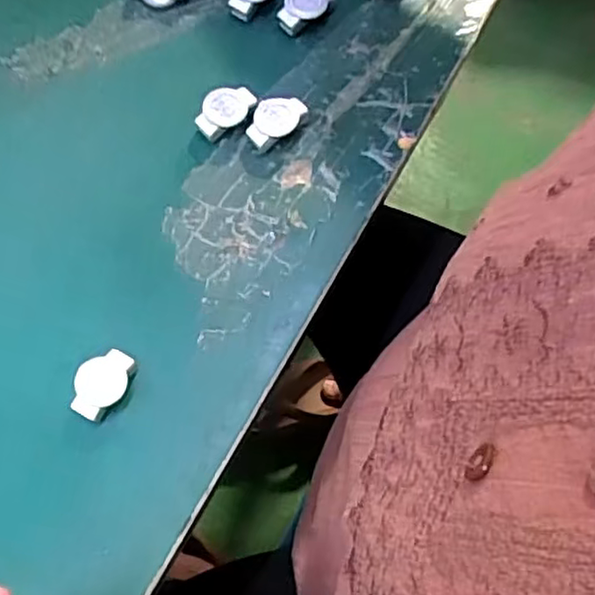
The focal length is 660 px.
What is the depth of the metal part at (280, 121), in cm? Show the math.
Edge pixels: (247, 138), (302, 101)
True size ≈ 3.8 cm
Size in the image = √((302 - 247)² + (138 - 101)²) = 66 px
Distance from the camera = focal length × true size / size in the image = 660 × 3.8 / 66 = 38.0 cm
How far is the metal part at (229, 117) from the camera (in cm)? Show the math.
Edge pixels: (197, 129), (253, 94)
True size ≈ 3.8 cm
Size in the image = √((253 - 197)² + (129 - 94)²) = 66 px
Distance from the camera = focal length × true size / size in the image = 660 × 3.8 / 66 = 38.0 cm
